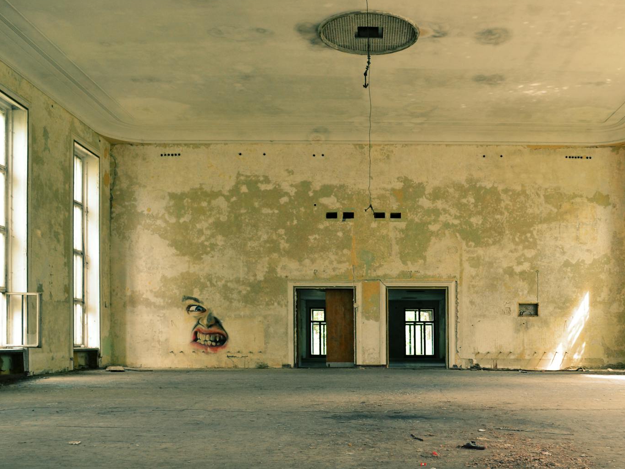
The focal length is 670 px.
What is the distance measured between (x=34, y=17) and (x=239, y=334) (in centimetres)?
700

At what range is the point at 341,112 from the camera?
13.0 metres

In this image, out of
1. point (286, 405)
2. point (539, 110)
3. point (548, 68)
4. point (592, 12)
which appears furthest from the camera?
point (539, 110)

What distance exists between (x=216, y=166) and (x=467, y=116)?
5209 mm

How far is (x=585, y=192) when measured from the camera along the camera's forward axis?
13683 millimetres

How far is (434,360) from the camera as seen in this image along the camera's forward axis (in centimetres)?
2087

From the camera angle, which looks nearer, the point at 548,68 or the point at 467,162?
the point at 548,68

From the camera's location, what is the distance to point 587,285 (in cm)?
1342

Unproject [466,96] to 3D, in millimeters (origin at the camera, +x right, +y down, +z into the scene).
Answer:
(2741, -2466, 11940)

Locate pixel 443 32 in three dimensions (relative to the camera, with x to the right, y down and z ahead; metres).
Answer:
(1.82, -2.79, 9.30)

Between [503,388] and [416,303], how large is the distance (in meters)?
15.7

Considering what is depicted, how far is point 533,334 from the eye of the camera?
13330 mm

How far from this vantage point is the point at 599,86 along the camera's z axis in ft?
37.0

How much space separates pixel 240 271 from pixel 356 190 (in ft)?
9.54

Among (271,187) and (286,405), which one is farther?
(271,187)

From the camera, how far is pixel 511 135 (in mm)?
13694

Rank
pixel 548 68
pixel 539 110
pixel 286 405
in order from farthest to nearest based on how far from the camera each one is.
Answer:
pixel 539 110
pixel 548 68
pixel 286 405

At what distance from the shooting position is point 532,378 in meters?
10.8

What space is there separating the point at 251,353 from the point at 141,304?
2452 mm

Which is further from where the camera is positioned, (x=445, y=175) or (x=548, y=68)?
(x=445, y=175)

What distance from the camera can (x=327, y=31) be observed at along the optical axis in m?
9.36

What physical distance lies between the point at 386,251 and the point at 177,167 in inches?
184

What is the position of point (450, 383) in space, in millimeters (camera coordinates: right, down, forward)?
(1978, 2147, 9551)
